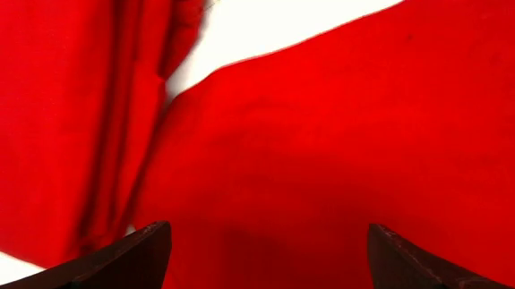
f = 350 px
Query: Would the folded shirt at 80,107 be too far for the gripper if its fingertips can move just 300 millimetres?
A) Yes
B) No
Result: B)
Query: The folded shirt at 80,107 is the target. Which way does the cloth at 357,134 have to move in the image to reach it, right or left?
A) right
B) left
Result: B)
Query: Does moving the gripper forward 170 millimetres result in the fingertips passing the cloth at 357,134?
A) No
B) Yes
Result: B)
